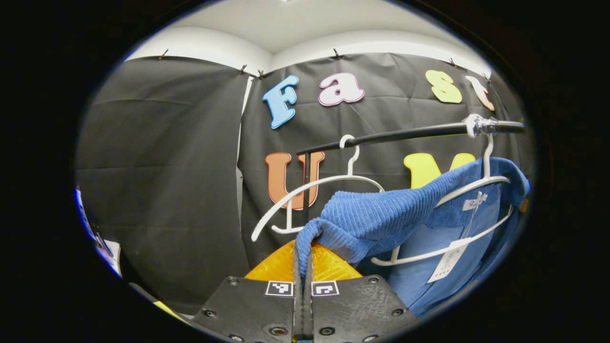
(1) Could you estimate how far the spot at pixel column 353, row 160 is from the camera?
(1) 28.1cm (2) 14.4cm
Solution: 1
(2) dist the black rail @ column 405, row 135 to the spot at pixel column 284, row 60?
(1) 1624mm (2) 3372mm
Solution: 1
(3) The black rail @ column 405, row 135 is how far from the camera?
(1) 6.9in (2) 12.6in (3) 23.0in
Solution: 1
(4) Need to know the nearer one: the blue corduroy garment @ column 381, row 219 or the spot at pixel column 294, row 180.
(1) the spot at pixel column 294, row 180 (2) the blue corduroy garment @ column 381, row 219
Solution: 2
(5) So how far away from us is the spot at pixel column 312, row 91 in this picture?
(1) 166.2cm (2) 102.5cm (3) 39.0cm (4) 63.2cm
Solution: 4
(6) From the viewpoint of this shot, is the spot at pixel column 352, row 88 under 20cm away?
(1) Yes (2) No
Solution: 2
